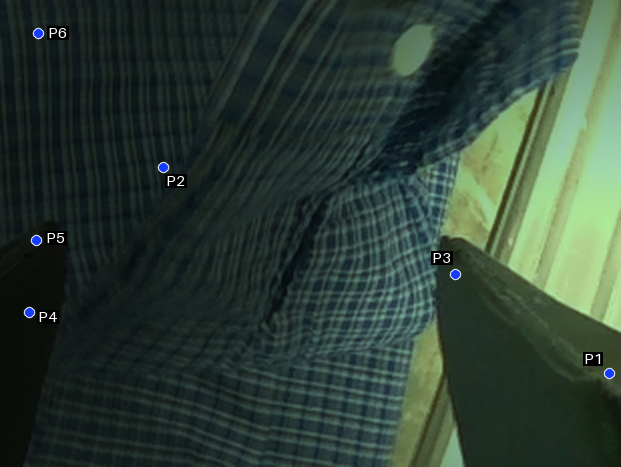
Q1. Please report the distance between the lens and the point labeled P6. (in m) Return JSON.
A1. {"result_m": 0.239}

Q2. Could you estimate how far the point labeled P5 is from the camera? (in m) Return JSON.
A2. {"result_m": 0.136}

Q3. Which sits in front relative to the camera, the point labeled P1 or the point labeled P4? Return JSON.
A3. {"result": "point labeled P1"}

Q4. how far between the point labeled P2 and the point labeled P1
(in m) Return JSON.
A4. {"result_m": 0.202}

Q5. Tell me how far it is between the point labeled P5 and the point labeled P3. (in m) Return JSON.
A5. {"result_m": 0.073}

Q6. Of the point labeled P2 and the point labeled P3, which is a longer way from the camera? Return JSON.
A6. {"result": "point labeled P2"}

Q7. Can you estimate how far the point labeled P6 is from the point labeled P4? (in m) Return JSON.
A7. {"result_m": 0.138}

